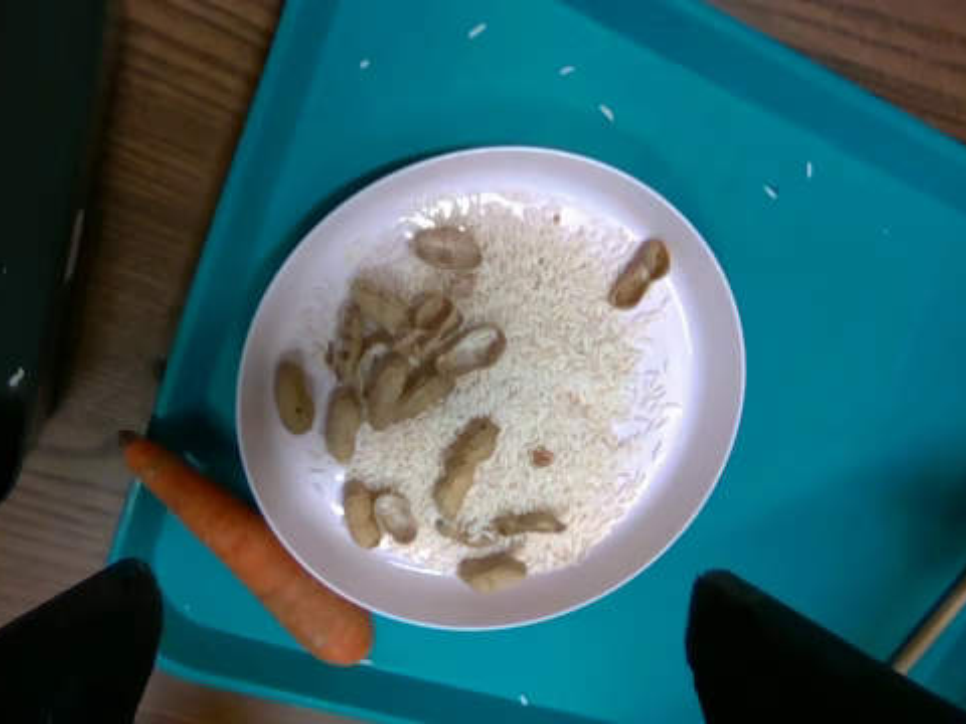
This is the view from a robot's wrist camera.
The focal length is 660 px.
Are my fingertips within 100 mm of the white bowl at (x=421, y=600)?

No.

Test item: indicate whether the carrot at (x=329, y=624) is located left or right of the gripper.

Left for the carrot at (x=329, y=624).

wrist cam says up or down from the tool axis for the carrot at (x=329, y=624)?

Move the hand down.

What's the forward offset of the carrot at (x=329, y=624) from the fingertips along the tool axis? I need it in millimeters.

Approximately 107 mm.

